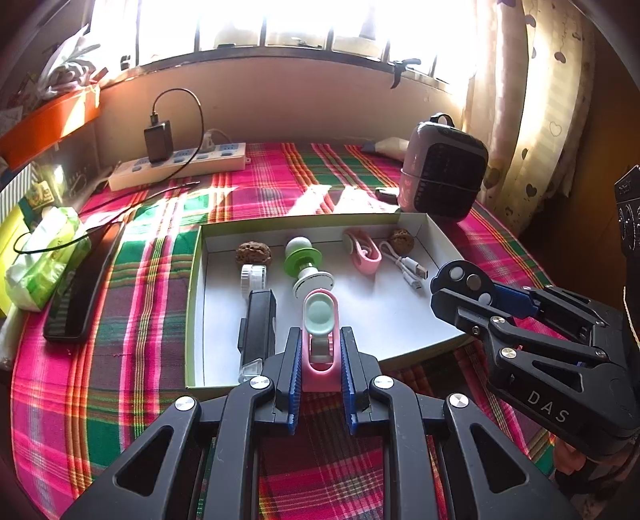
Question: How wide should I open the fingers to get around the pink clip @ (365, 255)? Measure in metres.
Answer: 0.027 m

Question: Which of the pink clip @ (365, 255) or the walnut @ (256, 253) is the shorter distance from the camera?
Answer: the walnut

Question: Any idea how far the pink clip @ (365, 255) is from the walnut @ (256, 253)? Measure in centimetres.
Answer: 10.0 cm

